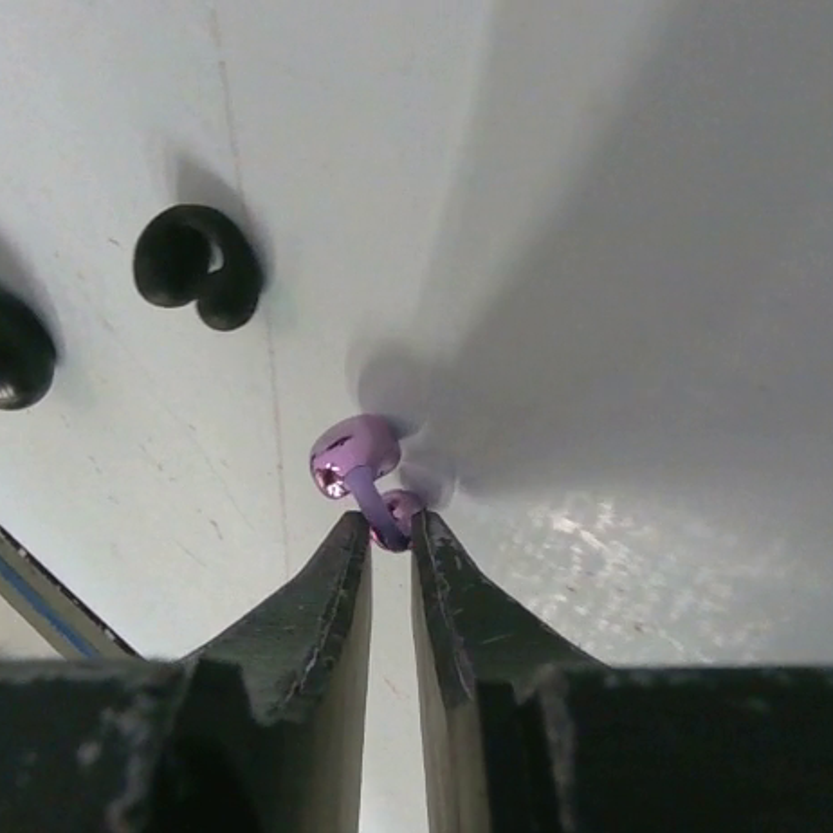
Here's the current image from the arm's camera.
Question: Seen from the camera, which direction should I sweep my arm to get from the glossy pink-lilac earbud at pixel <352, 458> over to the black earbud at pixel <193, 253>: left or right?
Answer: left

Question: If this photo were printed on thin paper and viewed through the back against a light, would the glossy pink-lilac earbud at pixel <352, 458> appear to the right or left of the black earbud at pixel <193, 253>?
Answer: left

